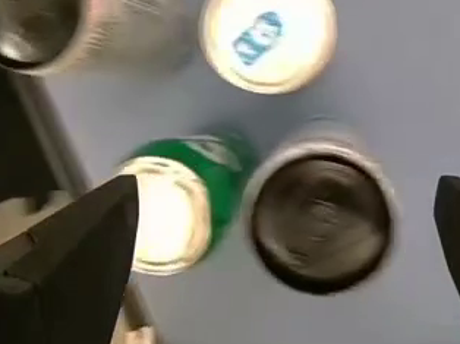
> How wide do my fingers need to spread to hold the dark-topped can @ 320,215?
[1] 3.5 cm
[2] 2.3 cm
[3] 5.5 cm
[3] 5.5 cm
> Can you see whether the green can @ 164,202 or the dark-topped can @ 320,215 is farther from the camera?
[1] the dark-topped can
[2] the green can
[2] the green can
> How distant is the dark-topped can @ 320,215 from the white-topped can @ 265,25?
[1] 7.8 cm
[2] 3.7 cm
[1] 7.8 cm
